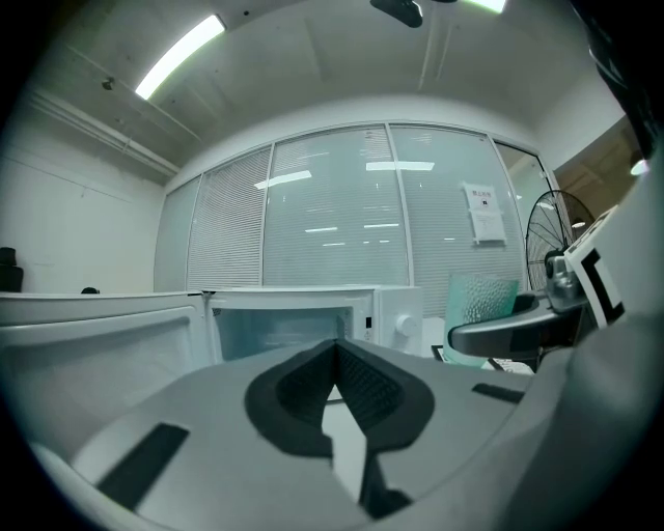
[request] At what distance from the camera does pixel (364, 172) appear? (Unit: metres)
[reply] 1.076 metres
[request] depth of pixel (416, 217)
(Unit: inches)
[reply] 38.7 inches
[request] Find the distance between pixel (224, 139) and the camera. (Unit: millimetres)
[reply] 1456 millimetres
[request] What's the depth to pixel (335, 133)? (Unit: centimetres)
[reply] 116.7 centimetres
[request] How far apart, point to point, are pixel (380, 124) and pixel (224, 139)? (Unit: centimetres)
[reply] 190.2 centimetres
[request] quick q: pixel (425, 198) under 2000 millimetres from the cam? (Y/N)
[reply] Y
